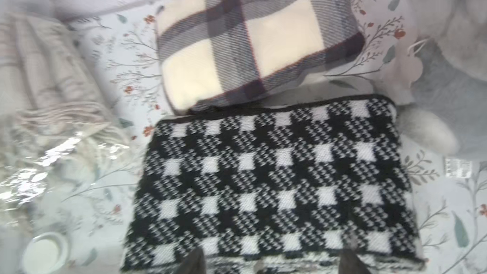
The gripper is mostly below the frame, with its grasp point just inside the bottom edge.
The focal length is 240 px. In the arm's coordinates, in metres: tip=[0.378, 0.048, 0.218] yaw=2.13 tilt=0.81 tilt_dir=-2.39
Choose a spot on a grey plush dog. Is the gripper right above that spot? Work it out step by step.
Grey plush dog: at (486, 30)
Going straight down, the gripper lands at: (301, 236)
Error right in the picture ≈ 0.125 m
Error up in the picture ≈ 0.117 m
Picture right, in the arm's axes = (cos(yaw), sin(yaw)) = (cos(2.13), sin(2.13)) = (-0.531, 0.848)
Picture up, in the arm's axes = (-sin(yaw), cos(yaw)) = (-0.848, -0.531)
Move = error right × picture right + error up × picture up = 0.125 × (-0.531, 0.848) + 0.117 × (-0.848, -0.531) = (-0.166, 0.044) m
New position = tip + move = (0.378, 0.048) + (-0.166, 0.044) = (0.212, 0.092) m
Distance to move = √((-0.166)² + 0.044²) = 0.172 m
Lined up (within 0.02 m)? 0.172 ≥ 0.02, so no
